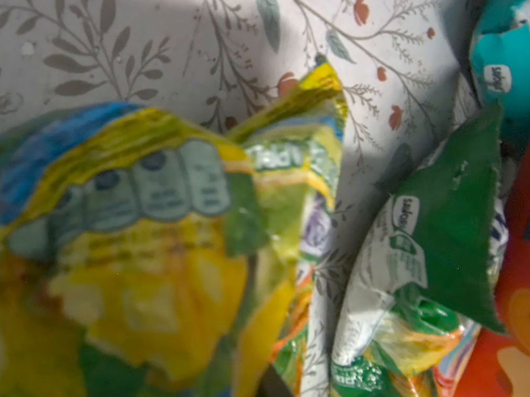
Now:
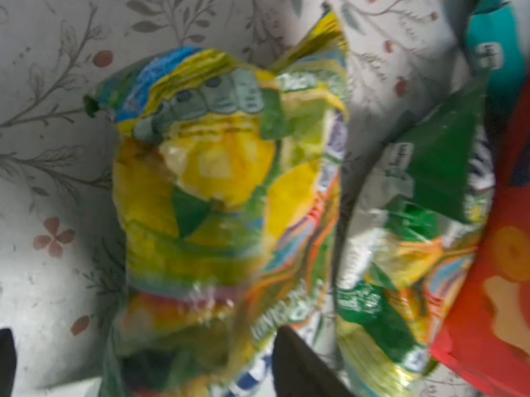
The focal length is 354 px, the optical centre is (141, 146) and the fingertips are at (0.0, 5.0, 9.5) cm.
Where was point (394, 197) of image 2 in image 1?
[405, 284]
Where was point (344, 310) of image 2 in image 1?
[340, 385]
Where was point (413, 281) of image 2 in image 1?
[423, 369]
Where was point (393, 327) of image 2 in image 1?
out of view
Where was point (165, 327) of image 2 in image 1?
out of view
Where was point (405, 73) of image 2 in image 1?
[400, 101]
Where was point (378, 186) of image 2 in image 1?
[383, 258]
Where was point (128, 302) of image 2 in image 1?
out of view
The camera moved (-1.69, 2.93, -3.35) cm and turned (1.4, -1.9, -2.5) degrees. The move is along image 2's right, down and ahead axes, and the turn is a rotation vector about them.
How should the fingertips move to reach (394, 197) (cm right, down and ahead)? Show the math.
Same point in image 1: (405, 284)
Lens distortion: small
Corrected for the turn = (405, 284) rotated by (-1.4, 1.9, 2.5) degrees = (420, 310)
Parallax in y = 310 − 197 = 113 px
Pixels from centre = 310 − 146 = 164 px
Depth = (focal length × move down − pixels from centre × move ahead) ÷ parallax = (354 × 2.93 − 164 × (-3.35)) ÷ 113 = (1037.22 − (-549.4)) ÷ 113 = 1586.62 ÷ 113 = 14.0 cm
Right of the camera = (x − centre x) × depth ÷ focal length = (394 − 141) × 14.0 ÷ 354 = 10.0 cm
Down from the camera = (y − centre y) × depth ÷ focal length = (197 − 146) × 14.0 ÷ 354 = 2.0 cm
Offset = (right, down, depth) − fingertips = (10.0, 2.0, 14.0) − (0.0, 5.0, 9.5) = (10.0, -3.0, 4.5) cm
Between the fingers? no
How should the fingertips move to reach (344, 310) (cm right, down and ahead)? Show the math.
Same point in image 1: (340, 385)
Lens distortion: small
Corrected for the turn = (340, 385) rotated by (-1.4, 1.9, 2.5) degrees = (348, 412)
Parallax in y = 412 − 310 = 102 px
Pixels from centre = 412 − 146 = 266 px
Depth = (focal length × move down − pixels from centre × move ahead) ÷ parallax = (354 × 2.93 − 266 × (-3.35)) ÷ 102 = (1037.22 − (-891.1)) ÷ 102 = 1928.32 ÷ 102 = 18.9 cm
Right of the camera ≈ 10.8 cm
Down from the camera ≈ 8.2 cm
Offset = (right, down, depth) − fingertips = (10.8, 8.2, 18.9) − (0.0, 5.0, 9.5) = (10.8, 3.2, 9.4) cm
Between the fingers? no
